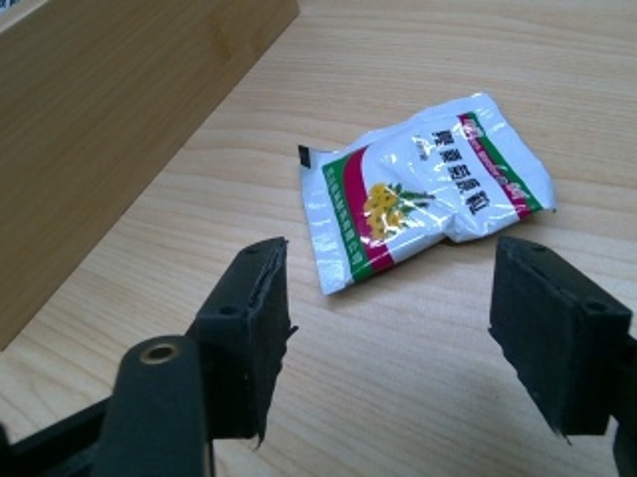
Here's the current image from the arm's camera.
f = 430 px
Which is nearest the camera out of point (564, 332) and point (602, 205)? Answer in a sentence.
Answer: In this photo, of point (564, 332) and point (602, 205), the one closer to the camera is point (564, 332).
From the camera, how far is the box wall seen at (82, 128) in meters? Answer in a sentence.
Answer: The camera is separated from the box wall seen at (82, 128) by 0.165m.
Of the two, point (442, 356) and point (442, 90), which is closest to the camera? Answer in a sentence.
Answer: Out of point (442, 356) and point (442, 90), closest to the camera is point (442, 356).
the depth at point (283, 177) in meters? Tell me briefly.
Answer: The distance between the lens and point (283, 177) is 0.180m.
Give me the depth of point (359, 126). [meters] Tell me briefly.
Answer: The camera sees point (359, 126) at a depth of 0.188m.
Depth estimate for point (152, 169), please. [meters] Use a full sentence.
Answer: The distance from the camera to point (152, 169) comes out to 0.197m.
Q: distance between the box wall seen at (82, 128) and point (359, 126) in meters? Answer in a sentence.
Answer: In the real scene, the box wall seen at (82, 128) and point (359, 126) are separated by 0.107m, point to point.
